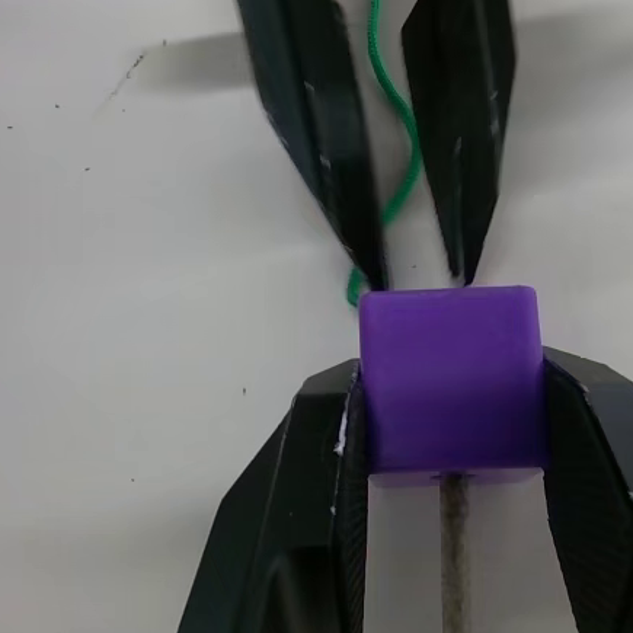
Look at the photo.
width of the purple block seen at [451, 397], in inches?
1.0 inches.

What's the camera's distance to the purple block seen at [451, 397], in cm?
8.4 centimetres.

